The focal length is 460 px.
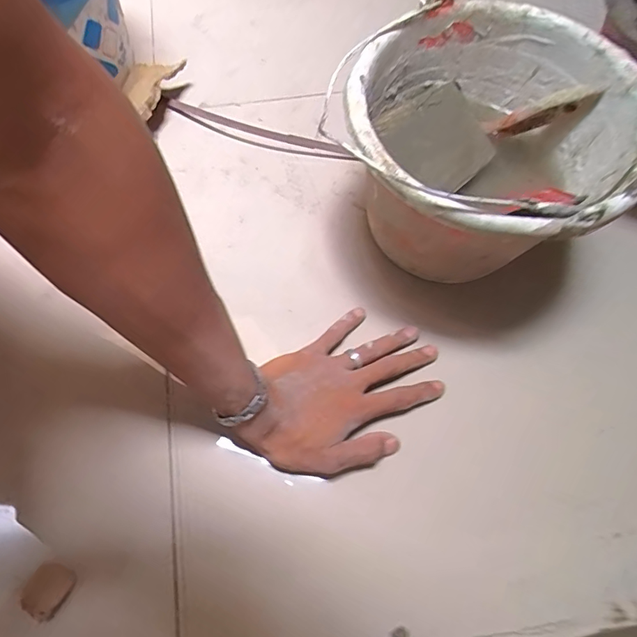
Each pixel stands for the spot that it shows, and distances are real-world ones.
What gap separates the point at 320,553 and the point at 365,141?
320 millimetres

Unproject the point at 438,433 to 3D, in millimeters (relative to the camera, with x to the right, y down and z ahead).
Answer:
(106, 102, 416)

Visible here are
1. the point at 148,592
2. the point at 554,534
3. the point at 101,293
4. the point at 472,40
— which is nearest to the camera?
the point at 101,293

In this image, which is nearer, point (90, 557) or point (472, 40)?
point (90, 557)

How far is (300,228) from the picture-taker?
49.9cm

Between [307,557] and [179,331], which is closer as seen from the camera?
[179,331]

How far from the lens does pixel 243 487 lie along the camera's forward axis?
1.254 feet

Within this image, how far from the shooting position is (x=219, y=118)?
1.743 ft

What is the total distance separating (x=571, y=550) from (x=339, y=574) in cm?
18.5

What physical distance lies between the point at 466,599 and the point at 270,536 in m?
0.156

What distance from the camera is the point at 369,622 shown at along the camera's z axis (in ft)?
1.137

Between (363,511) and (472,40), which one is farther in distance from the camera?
(472,40)

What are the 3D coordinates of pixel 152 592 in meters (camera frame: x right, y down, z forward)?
(-0.128, 0.210, 0.343)

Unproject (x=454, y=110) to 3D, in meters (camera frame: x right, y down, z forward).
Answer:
(0.129, -0.199, 0.445)

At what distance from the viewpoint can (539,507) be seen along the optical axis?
0.388m

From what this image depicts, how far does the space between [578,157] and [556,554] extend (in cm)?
33.7

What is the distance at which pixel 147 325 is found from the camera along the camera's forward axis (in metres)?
0.260

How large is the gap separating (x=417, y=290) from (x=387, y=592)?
272 mm

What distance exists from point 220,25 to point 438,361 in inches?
22.38

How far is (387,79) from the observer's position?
0.422 m

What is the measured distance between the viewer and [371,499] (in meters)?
0.383

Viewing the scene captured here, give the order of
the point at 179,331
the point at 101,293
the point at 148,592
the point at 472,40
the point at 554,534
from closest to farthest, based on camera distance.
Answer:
1. the point at 101,293
2. the point at 179,331
3. the point at 148,592
4. the point at 554,534
5. the point at 472,40

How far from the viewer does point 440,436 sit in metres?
0.415
